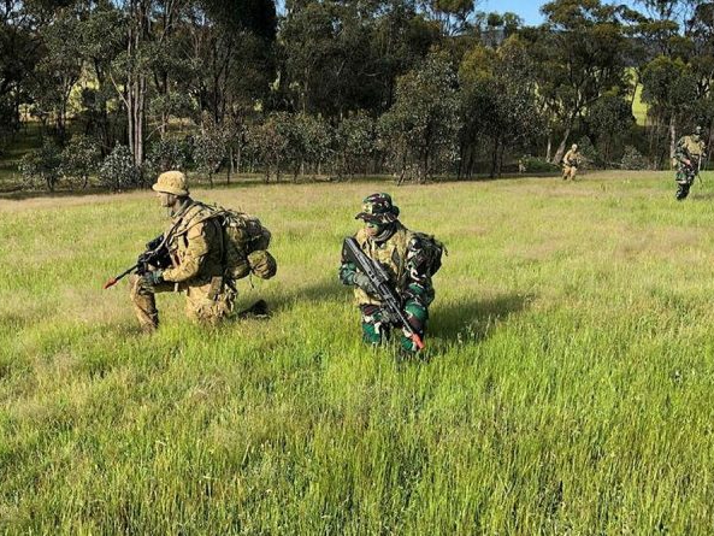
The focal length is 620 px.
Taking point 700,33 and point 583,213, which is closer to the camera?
point 583,213

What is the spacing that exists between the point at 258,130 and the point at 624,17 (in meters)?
34.4

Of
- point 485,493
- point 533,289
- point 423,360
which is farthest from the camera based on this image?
point 533,289

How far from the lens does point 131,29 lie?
30.9 m

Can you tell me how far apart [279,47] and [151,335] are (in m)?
42.2

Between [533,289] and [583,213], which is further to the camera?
[583,213]

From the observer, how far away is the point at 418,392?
4781 millimetres

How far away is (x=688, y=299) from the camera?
301 inches

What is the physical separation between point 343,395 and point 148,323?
117 inches

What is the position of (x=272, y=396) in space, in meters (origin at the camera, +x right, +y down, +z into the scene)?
(-0.64, 0.98, 4.78)

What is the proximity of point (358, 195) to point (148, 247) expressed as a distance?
1700 cm

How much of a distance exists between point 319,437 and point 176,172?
3694 mm

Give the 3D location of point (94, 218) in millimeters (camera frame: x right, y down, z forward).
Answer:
(-7219, -1359, 17236)

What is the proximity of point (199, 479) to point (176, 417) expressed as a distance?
37.3 inches

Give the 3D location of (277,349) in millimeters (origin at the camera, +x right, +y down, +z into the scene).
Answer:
(-748, 771, 5886)

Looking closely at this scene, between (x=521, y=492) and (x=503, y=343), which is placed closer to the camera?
(x=521, y=492)

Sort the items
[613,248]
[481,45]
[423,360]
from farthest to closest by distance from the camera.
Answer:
1. [481,45]
2. [613,248]
3. [423,360]

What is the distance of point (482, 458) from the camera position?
3.65 m

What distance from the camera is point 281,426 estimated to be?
418 centimetres

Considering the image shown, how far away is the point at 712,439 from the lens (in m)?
3.81

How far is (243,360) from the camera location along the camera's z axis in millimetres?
5630

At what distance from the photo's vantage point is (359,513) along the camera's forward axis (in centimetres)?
325

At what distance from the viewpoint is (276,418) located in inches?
169
